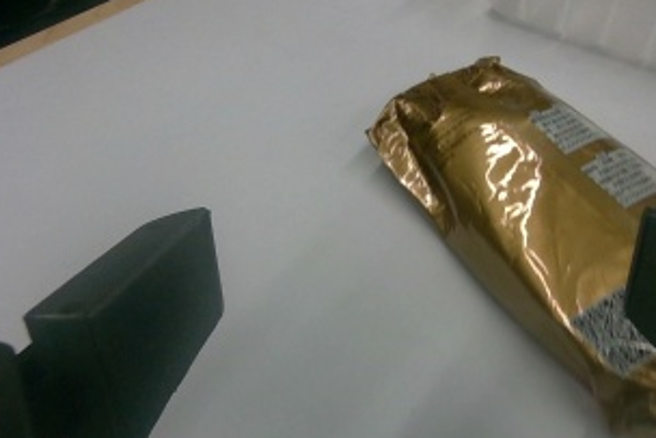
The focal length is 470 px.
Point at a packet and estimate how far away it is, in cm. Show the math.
Pixel: (534, 190)
Opposite edges: (503, 304), (655, 170)
Apparent size = √((655 - 503)² + (304 - 170)²) = 203 px
True size ≈ 7.8 cm
Distance from the camera = focal length × true size / apparent size = 470 × 7.8 / 203 = 18.1 cm
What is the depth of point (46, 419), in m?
0.06
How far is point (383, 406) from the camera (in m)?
0.15
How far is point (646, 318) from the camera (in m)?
0.09
